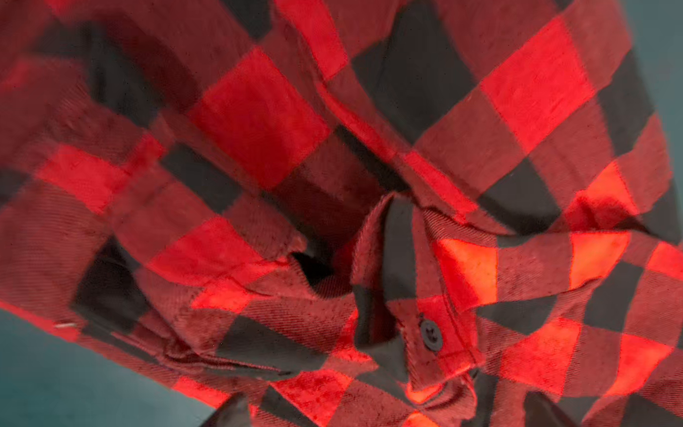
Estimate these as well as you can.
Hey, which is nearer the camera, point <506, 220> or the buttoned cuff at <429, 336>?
the buttoned cuff at <429, 336>
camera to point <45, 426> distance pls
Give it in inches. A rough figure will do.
6 in
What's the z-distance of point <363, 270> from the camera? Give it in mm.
124 mm
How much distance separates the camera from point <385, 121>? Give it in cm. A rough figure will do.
13 cm
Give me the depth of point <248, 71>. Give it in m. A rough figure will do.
0.13 m
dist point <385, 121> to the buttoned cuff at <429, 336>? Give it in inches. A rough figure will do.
3 in
